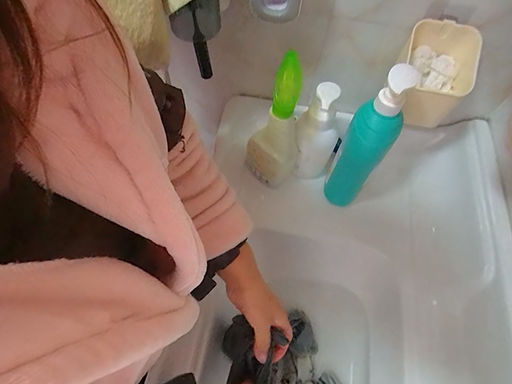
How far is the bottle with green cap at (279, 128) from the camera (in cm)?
49.9
